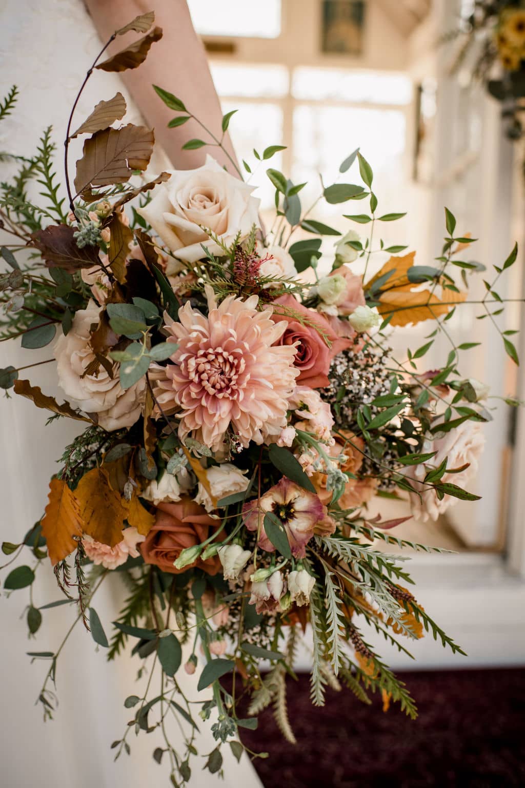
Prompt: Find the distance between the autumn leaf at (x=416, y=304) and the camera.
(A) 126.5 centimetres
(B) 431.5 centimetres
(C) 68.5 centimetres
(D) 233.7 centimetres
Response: C

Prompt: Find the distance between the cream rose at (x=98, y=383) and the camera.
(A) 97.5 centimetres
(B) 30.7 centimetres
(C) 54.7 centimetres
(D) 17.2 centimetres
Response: C

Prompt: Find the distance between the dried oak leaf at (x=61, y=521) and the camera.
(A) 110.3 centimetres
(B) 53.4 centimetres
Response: B

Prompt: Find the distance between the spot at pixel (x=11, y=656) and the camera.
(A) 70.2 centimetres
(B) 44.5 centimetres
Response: A

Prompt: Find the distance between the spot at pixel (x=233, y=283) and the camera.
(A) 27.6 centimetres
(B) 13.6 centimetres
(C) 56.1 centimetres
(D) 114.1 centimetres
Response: C

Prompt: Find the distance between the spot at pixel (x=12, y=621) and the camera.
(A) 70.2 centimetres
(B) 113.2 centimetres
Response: A

